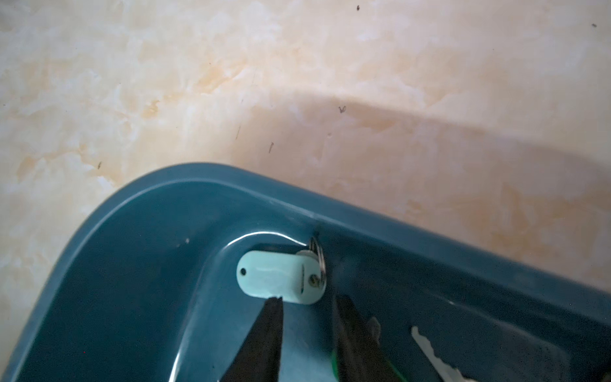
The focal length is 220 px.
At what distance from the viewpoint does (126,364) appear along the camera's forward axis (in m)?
0.097

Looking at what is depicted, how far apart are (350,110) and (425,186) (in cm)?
5.8

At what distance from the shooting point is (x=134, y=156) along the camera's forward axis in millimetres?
154

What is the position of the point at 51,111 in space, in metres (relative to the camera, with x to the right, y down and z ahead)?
(-0.205, -0.060, 0.176)

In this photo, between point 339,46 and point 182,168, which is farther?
point 339,46

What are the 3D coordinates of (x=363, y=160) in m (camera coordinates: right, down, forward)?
(0.033, -0.016, 0.124)

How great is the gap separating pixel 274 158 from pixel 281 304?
7.5cm

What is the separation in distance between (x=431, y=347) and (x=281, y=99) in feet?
0.478

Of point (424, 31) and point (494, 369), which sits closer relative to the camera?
point (494, 369)

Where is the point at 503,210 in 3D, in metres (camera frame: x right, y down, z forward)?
(0.097, 0.009, 0.108)

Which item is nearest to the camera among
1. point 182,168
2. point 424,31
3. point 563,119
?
point 182,168

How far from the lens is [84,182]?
158 millimetres

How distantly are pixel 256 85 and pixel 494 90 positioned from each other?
0.452 feet

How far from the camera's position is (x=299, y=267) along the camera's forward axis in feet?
0.370

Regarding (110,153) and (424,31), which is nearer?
(424,31)

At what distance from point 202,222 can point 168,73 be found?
0.124 metres

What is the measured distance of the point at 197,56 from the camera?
0.522ft

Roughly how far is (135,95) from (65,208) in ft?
0.295

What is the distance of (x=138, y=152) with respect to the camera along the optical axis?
15.4 cm

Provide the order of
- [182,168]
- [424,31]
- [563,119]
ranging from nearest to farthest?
[182,168] < [563,119] < [424,31]

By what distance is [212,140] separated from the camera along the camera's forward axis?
5.70 inches

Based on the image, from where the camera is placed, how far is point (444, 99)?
4.79 inches

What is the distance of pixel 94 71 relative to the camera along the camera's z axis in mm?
175
